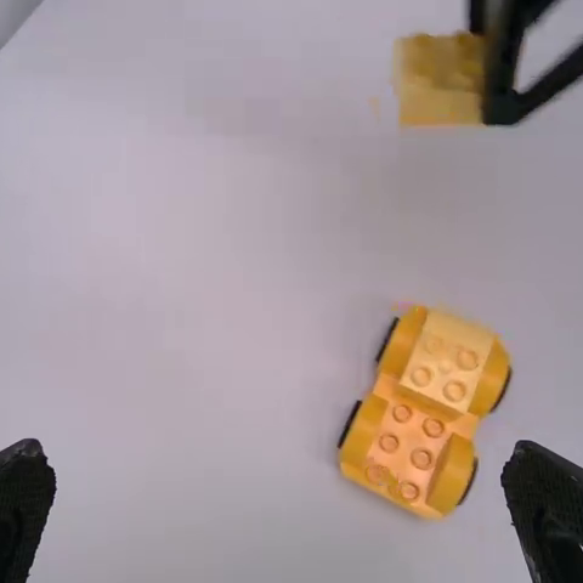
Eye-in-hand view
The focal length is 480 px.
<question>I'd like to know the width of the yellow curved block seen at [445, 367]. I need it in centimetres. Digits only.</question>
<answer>5.1</answer>
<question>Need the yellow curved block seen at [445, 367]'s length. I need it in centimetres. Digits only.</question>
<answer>9.0</answer>
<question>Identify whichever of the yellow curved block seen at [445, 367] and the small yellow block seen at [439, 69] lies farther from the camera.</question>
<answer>yellow curved block</answer>
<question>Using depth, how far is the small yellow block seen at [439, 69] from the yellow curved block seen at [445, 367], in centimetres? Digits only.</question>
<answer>12.5</answer>
